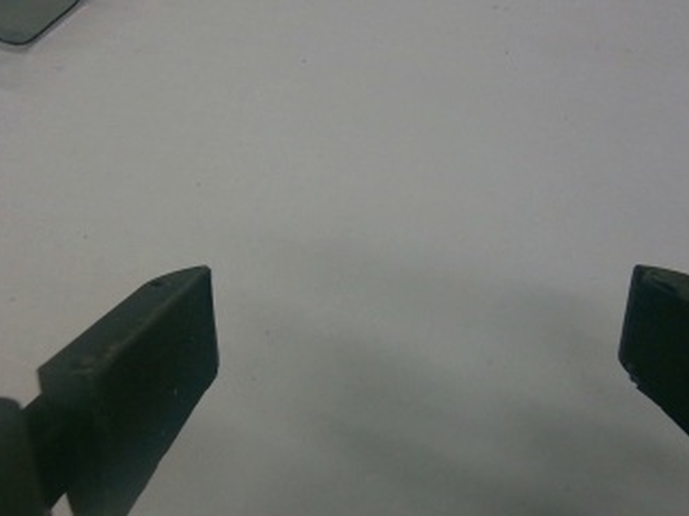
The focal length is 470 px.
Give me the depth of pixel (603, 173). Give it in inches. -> 6.0 in.
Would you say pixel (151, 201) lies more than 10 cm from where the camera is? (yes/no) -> Yes.
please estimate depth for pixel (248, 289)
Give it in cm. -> 14.4 cm.
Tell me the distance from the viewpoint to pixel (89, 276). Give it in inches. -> 6.1 in.
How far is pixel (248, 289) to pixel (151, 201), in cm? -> 5.4 cm.
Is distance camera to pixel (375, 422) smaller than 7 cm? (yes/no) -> No.
